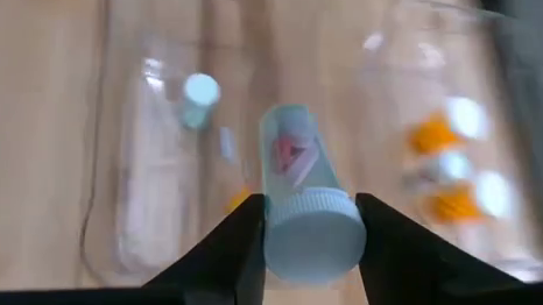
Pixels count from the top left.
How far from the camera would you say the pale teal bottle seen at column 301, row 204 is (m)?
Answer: 0.089
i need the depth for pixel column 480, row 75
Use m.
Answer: 0.504
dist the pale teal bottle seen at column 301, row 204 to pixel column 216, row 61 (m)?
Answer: 0.329
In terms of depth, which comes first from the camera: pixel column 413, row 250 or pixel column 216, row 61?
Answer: pixel column 413, row 250
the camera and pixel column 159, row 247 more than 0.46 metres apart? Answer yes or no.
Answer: no
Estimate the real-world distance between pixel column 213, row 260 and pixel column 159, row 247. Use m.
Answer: 0.272
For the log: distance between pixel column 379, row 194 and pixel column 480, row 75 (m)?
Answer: 0.253
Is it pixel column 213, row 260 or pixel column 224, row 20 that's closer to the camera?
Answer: pixel column 213, row 260
